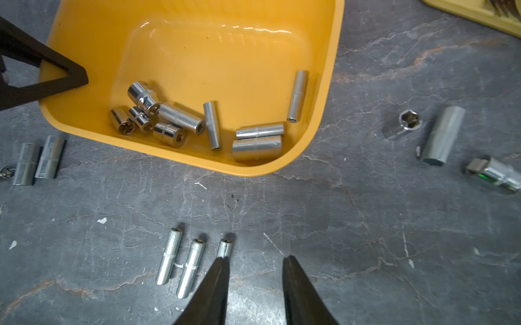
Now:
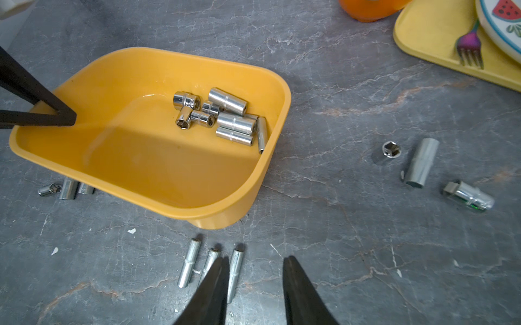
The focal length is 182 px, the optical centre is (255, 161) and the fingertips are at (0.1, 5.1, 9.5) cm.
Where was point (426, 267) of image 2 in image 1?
[442, 257]
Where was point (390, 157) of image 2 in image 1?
[407, 130]
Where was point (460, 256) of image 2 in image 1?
[482, 243]
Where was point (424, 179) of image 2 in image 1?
[446, 156]
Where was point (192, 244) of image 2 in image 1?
[172, 235]
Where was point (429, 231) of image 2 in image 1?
[448, 215]
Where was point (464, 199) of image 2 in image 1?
[493, 178]
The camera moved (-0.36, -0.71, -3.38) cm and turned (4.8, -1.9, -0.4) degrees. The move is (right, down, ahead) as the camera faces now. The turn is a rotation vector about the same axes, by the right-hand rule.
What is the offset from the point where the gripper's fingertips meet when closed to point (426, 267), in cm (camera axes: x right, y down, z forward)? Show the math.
In image 1: (442, 257)
Lens distortion: small
With the camera's turn undone = (442, 257) rotated by (-4.8, 1.9, 0.4) degrees = (464, 283)
Disparity in x = 464 - 426 = 38 px
Pixels from centre = 464 - 255 = 209 px
Depth = (focal length * move right - pixels from centre * move ahead) / disparity = (182 * (-0.36) - 209 * (-3.38)) / 38 = (-65.52 - (-706.42)) / 38 = 640.9 / 38 = 16.9 cm
Right of the camera: about 16.0 cm
Down from the camera: about 9.2 cm
Offset = (right, down, depth) - fingertips = (16.0, 9.2, 16.9) - (0.1, 5.1, 9.5) = (15.9, 4.1, 7.4) cm
If I closed now, would that point be between the fingertips? no
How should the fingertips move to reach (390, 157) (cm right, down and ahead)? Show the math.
In image 1: (407, 130)
Lens distortion: small
With the camera's turn undone = (407, 130) rotated by (-4.8, 1.9, 0.4) degrees = (416, 146)
Disparity in x = 416 - 390 = 26 px
Pixels from centre = 416 - 255 = 161 px
Depth = (focal length * move right - pixels from centre * move ahead) / disparity = (182 * (-0.36) - 161 * (-3.38)) / 26 = (-65.52 - (-544.18)) / 26 = 478.66 / 26 = 18.4 cm
Right of the camera = (x - centre x) * depth / focal length = (390 - 255) * 18.4 / 182 = 13.6 cm
Down from the camera = (y - centre y) * depth / focal length = (157 - 161) * 18.4 / 182 = -0.4 cm
Offset = (right, down, depth) - fingertips = (13.6, -0.4, 18.4) - (0.1, 5.1, 9.5) = (13.5, -5.5, 8.9) cm
If I closed now, would that point be between the fingertips? no
